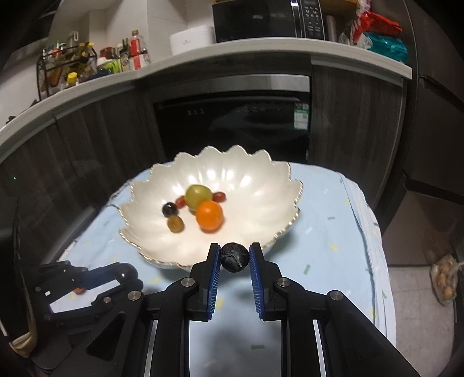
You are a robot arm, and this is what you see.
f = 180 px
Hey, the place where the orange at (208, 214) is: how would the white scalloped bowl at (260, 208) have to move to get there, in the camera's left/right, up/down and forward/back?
left 78 mm, down 5 mm, back 45 mm
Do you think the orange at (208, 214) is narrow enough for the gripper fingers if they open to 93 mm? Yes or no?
yes
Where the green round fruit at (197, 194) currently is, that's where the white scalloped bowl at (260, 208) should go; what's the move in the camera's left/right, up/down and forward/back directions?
left 101 mm, up 23 mm, back 15 mm
